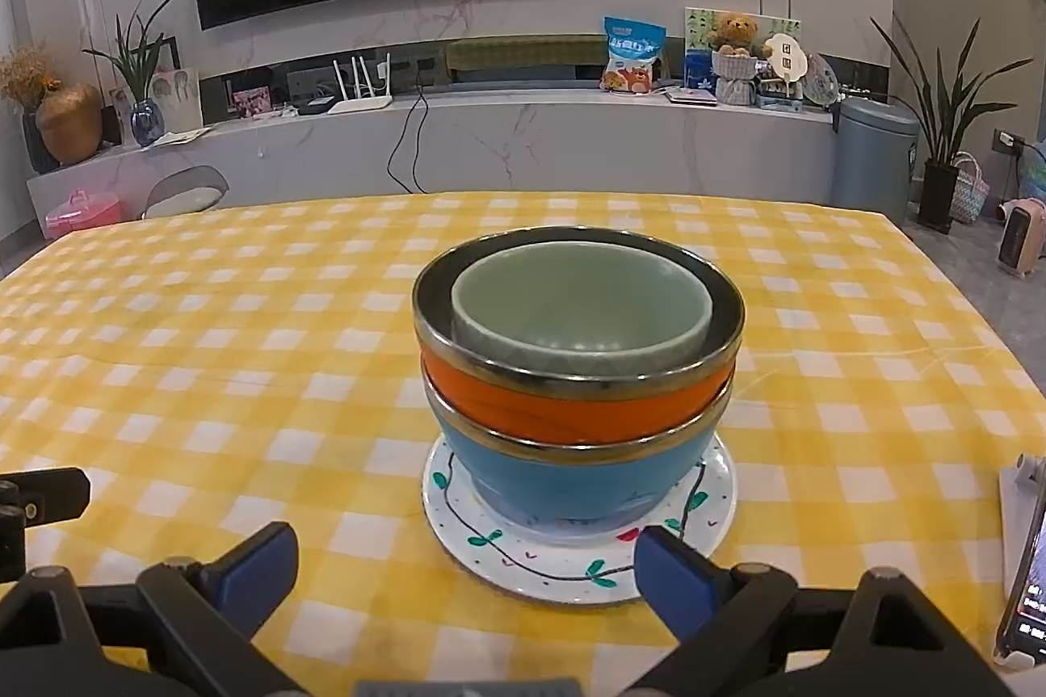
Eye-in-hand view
Operator: Where the white plate at pixel (x=547, y=568) currently is, that's where the pale green bowl at pixel (x=582, y=308) should go; what's the move in the camera's left/right, up/down and forward/back directions? (in centimetres) Count right and down and forward as positive.
Robot: (-0.7, 10.6, 4.2)
Operator: relative to the blue bowl at pixel (x=538, y=484), is the pale green bowl at pixel (x=582, y=308) down or up in the photo
Robot: up
